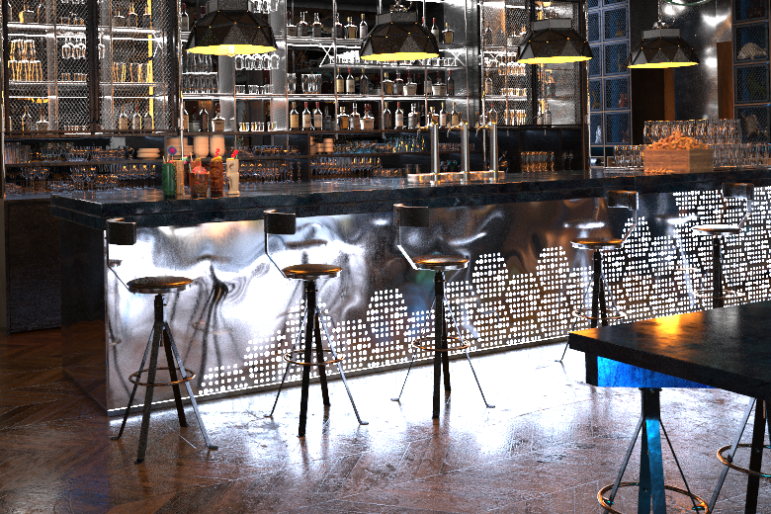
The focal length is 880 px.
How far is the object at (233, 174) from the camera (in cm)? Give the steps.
Edge pixels: (234, 150), (234, 194)
Actual size ≈ 27.0 cm
Size in the image = 194 − 150 = 44 px
Depth = focal length × actual size / size in the image = 880 × 27.0 / 44 = 540.0 cm
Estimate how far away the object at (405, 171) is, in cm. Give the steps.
Edge pixels: (388, 175), (419, 167)
Actual size ≈ 34.9 cm
Size in the image = √((419 − 388)² + (175 − 167)²) = 32 px
Depth = focal length × actual size / size in the image = 880 × 34.9 / 32 = 959.8 cm
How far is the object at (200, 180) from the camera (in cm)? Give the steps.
Edge pixels: (198, 159), (199, 197)
Actual size ≈ 22.3 cm
Size in the image = √((199 − 198)² + (197 − 159)²) = 38 px
Depth = focal length × actual size / size in the image = 880 × 22.3 / 38 = 516.4 cm
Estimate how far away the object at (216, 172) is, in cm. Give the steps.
Edge pixels: (216, 148), (216, 195)
Actual size ≈ 28.8 cm
Size in the image = 195 − 148 = 47 px
Depth = focal length × actual size / size in the image = 880 × 28.8 / 47 = 539.2 cm
